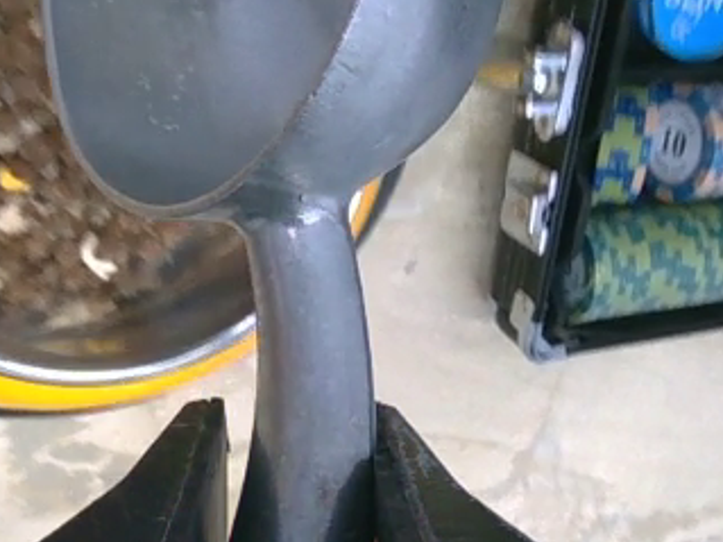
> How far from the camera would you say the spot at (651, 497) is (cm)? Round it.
roughly 49 centimetres
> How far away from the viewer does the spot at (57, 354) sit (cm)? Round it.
roughly 27 centimetres
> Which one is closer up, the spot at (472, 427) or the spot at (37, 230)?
the spot at (37, 230)
